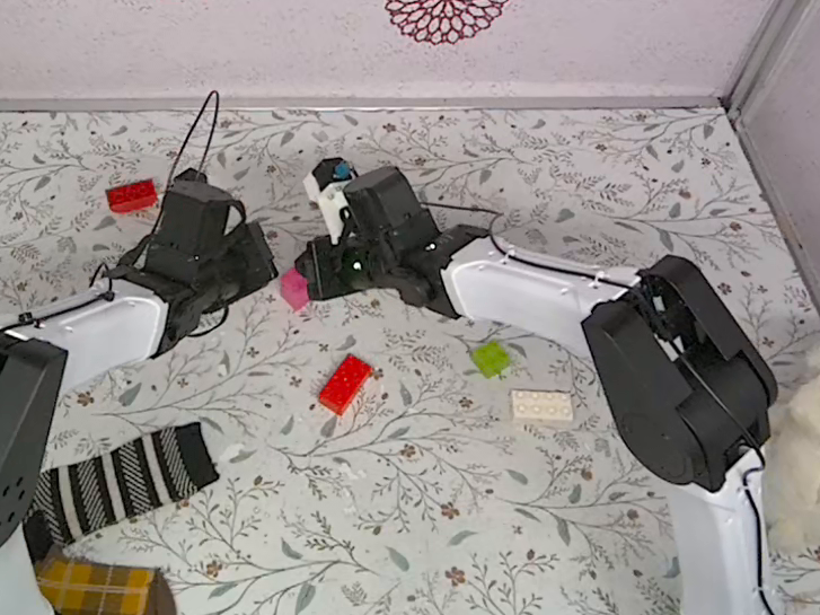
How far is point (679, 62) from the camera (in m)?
1.241
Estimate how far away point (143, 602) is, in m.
0.807
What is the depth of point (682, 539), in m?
0.625
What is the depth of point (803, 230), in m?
1.143
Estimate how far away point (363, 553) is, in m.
0.842
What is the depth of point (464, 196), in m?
1.135
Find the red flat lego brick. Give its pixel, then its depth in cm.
(352, 376), 94.6 cm
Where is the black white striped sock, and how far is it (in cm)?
(103, 489), 87.5 cm
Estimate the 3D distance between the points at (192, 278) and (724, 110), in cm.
90.2
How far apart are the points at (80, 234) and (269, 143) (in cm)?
29.0
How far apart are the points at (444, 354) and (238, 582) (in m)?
0.340
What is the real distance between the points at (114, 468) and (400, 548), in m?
0.308
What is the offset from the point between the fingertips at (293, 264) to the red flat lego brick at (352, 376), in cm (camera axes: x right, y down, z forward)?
6.7, 12.2, -3.6
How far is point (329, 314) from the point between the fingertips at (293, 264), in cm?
8.5
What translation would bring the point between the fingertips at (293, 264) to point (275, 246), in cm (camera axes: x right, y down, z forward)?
-2.4, -1.4, 9.8
